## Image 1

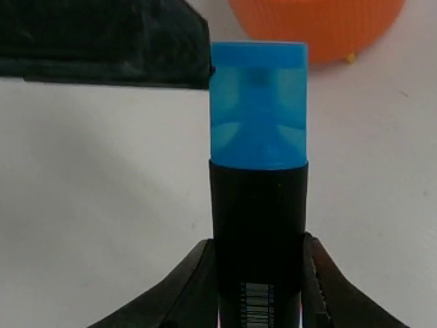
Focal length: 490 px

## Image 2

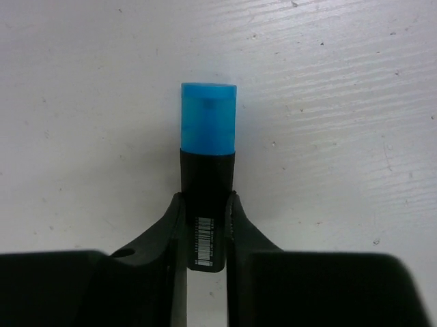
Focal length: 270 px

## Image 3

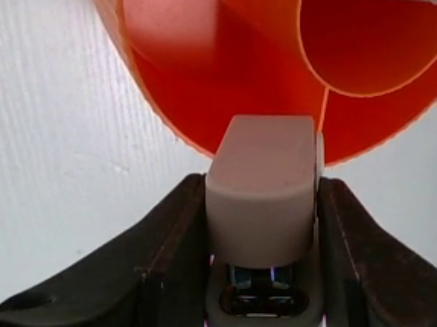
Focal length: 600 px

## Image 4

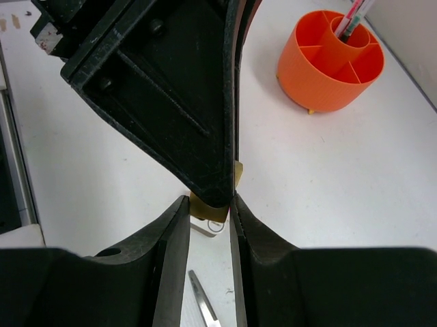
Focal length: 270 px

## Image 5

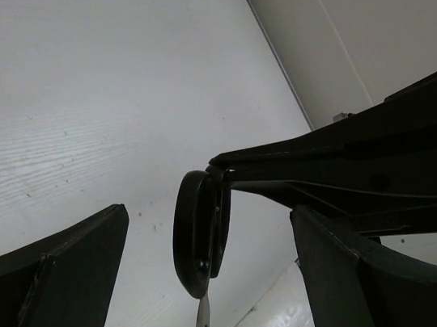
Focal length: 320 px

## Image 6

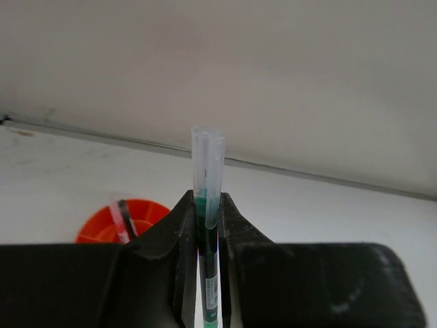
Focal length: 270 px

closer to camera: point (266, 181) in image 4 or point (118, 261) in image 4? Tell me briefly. Point (118, 261) in image 4, I think.
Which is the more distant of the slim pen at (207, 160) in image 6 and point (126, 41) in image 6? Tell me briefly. point (126, 41) in image 6
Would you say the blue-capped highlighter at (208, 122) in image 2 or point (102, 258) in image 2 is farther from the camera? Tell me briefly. That's the blue-capped highlighter at (208, 122) in image 2.
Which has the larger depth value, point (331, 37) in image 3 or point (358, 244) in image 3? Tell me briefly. It would be point (331, 37) in image 3.
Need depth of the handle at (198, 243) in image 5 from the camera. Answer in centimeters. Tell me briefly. Its depth is about 13.1cm.
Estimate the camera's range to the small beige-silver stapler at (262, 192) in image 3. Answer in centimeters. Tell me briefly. That's 11.8cm.
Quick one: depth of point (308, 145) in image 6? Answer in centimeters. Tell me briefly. About 58.0cm.
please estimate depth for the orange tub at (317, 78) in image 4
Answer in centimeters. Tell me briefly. About 38.2cm.
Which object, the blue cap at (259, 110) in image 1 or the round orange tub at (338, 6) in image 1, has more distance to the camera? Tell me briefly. The more distant is the round orange tub.
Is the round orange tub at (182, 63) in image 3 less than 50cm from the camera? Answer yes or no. Yes
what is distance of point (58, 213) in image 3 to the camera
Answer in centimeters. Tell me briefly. Maybe 31.1cm.
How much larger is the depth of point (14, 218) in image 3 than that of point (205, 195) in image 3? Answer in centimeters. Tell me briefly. My estimate is 17.9cm.
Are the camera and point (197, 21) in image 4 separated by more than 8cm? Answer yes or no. Yes
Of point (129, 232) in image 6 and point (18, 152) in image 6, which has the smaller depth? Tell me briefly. The closer one is point (129, 232) in image 6.
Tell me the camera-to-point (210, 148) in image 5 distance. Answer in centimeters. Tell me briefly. Somewhere near 54.9cm.
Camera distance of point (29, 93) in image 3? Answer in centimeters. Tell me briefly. Estimated at 27.1cm.
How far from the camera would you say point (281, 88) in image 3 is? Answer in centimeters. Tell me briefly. Estimated at 22.9cm.
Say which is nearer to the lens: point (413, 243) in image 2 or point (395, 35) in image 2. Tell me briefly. Point (395, 35) in image 2, by the look of it.
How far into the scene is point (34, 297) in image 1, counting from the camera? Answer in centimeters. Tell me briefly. Looks like 39.4cm.
